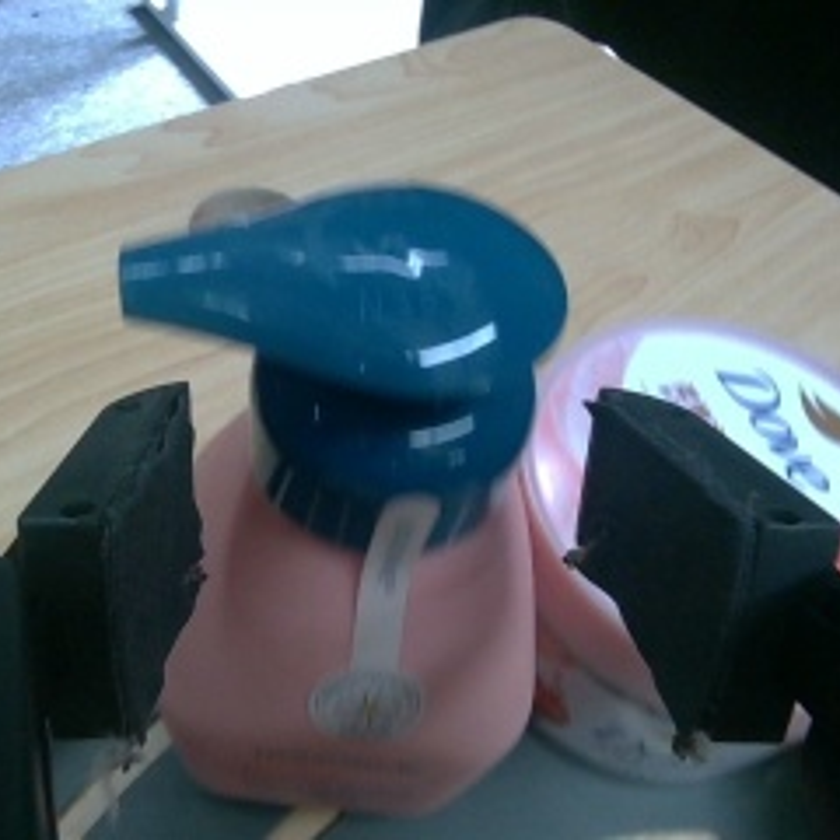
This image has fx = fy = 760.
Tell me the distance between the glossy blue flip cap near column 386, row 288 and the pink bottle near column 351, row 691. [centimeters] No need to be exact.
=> It comes to 6 cm.
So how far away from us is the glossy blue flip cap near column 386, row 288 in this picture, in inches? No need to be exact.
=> That's 3 in.
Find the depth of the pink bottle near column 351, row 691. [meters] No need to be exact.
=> I'd say 0.11 m.
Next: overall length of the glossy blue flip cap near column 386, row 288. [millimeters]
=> Roughly 47 mm at its longest.
